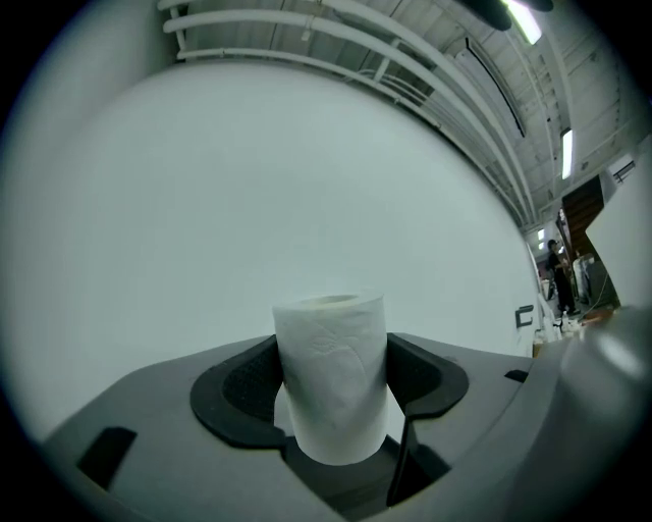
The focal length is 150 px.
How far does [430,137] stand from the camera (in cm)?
78.0

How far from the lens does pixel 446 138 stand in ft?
2.798
